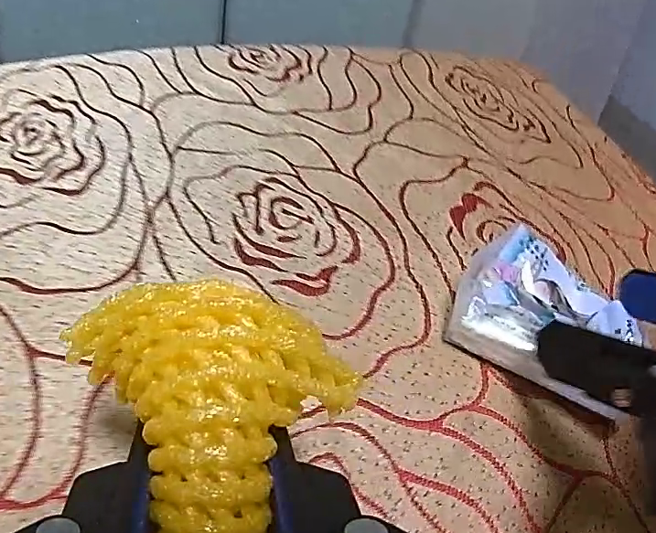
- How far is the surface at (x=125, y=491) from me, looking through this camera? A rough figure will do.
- 86 millimeters
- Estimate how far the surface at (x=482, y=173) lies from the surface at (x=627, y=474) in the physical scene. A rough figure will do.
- 159 millimeters
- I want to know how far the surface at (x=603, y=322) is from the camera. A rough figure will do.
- 193 millimeters
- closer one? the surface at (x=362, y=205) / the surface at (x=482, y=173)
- the surface at (x=362, y=205)
